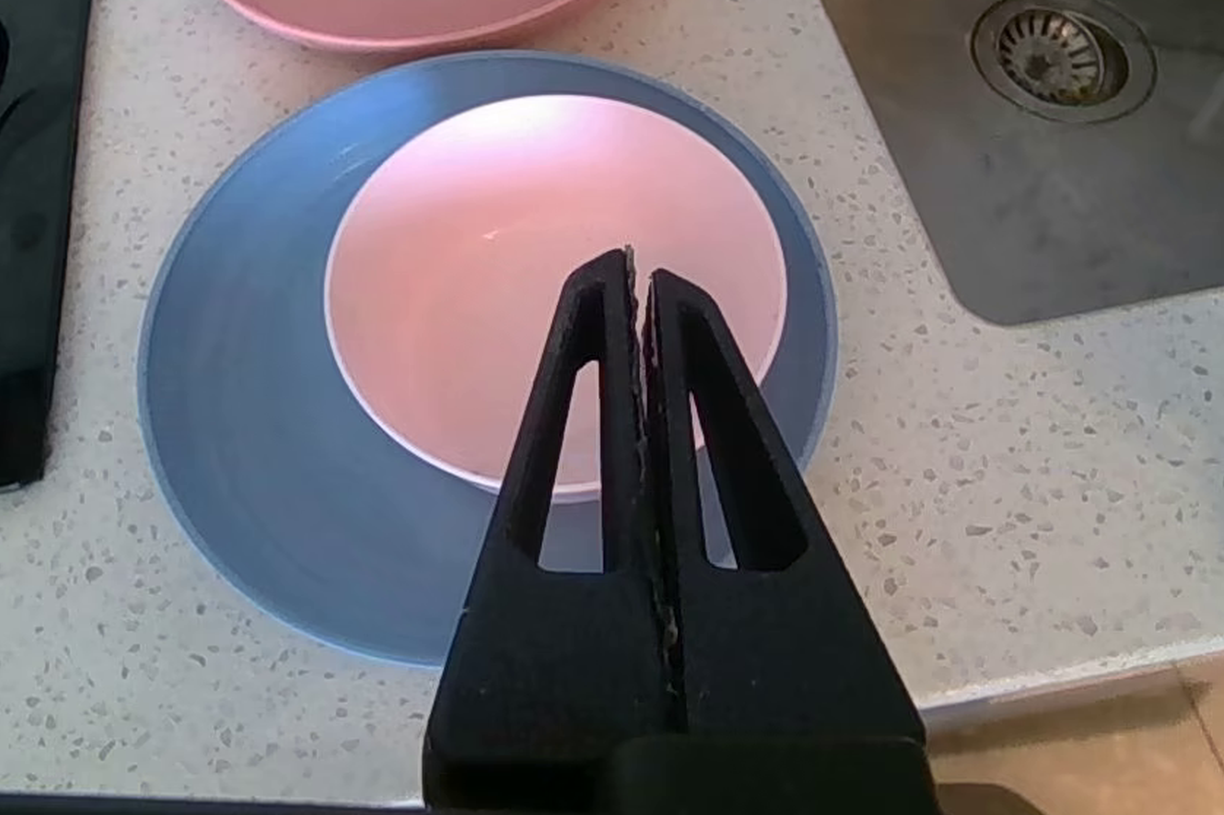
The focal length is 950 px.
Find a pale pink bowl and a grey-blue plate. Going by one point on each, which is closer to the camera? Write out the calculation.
Pale pink bowl: pixel (478, 260), depth ≈ 29.0 cm
Grey-blue plate: pixel (259, 476), depth ≈ 26.3 cm
Compare the depths: 26.3 < 29.0
Answer: grey-blue plate
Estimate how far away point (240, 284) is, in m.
0.292
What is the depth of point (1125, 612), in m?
0.247
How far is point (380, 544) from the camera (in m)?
0.257
